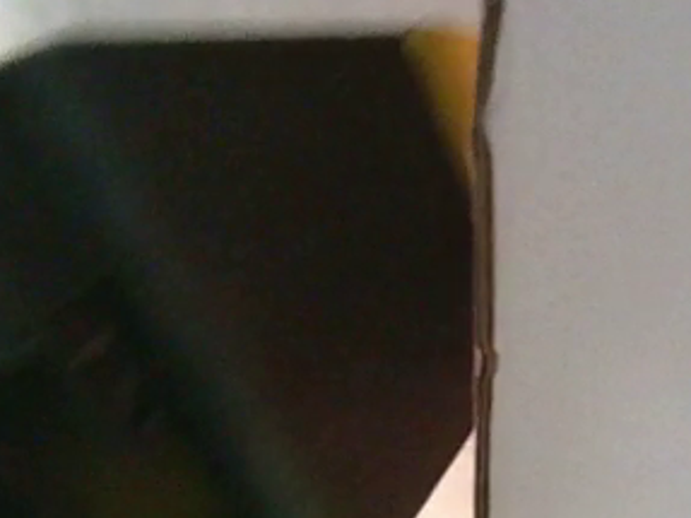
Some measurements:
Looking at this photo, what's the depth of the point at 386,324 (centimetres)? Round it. 10 centimetres
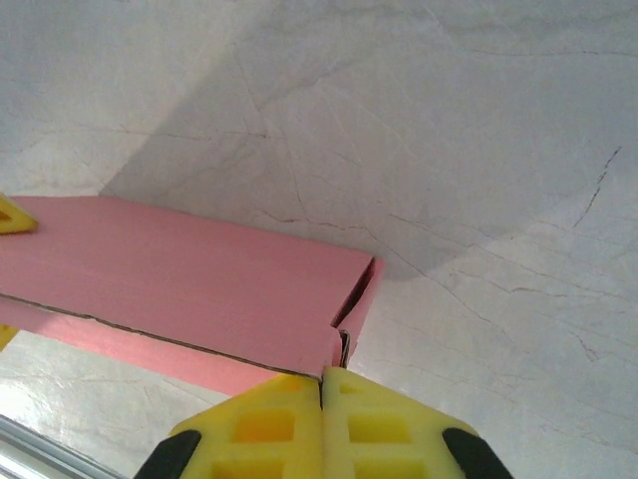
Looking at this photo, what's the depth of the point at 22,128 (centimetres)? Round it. 28 centimetres
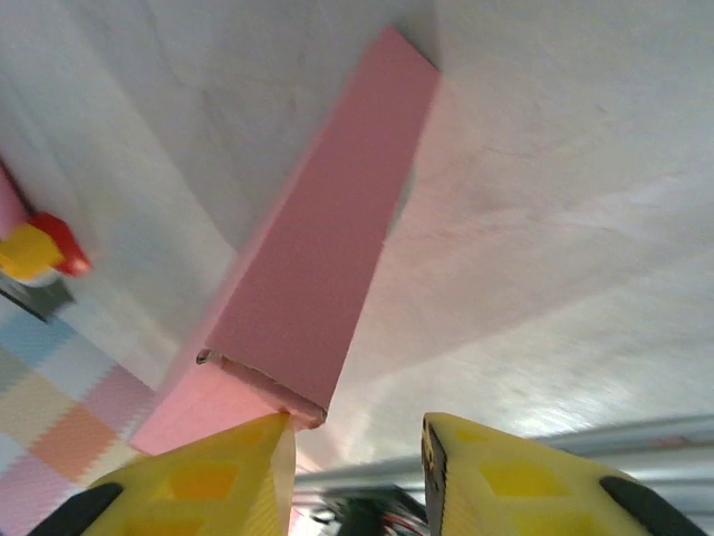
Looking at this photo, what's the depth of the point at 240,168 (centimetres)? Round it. 25 centimetres
